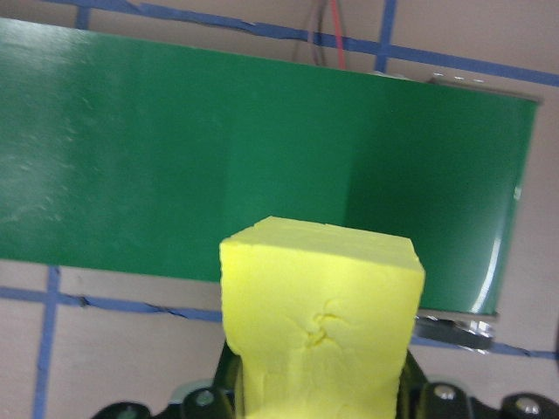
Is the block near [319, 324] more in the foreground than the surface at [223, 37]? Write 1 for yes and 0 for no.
1

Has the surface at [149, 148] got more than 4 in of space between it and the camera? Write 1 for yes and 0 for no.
1

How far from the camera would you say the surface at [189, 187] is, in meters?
0.263 m

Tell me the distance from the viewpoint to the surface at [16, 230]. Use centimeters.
25.7 cm

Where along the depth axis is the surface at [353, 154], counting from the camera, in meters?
0.265 m

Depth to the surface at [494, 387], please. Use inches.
14.4 in

